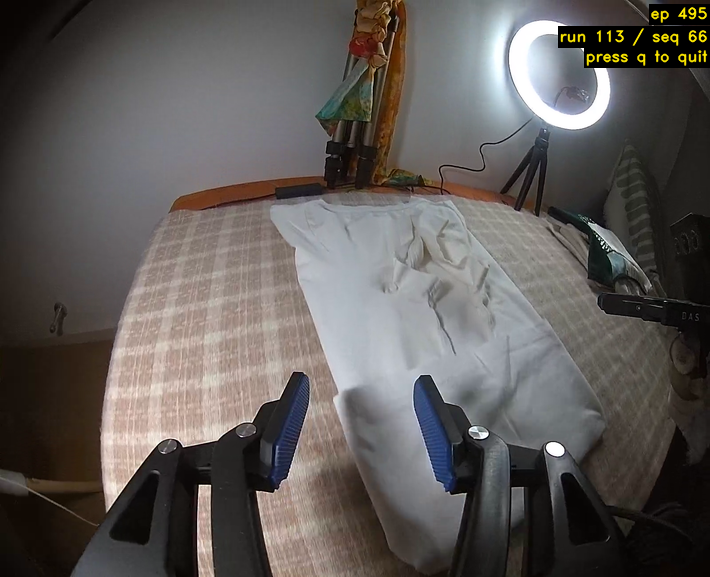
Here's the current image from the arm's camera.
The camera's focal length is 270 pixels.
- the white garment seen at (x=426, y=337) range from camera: 22 centimetres
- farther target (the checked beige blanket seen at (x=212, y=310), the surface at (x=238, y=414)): the checked beige blanket seen at (x=212, y=310)
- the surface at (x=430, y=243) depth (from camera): 28 centimetres
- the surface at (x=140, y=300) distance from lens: 21 centimetres
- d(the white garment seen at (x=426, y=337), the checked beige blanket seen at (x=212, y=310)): 19 centimetres
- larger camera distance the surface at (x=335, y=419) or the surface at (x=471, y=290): the surface at (x=471, y=290)
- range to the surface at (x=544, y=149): 42 centimetres
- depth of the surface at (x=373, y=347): 21 centimetres
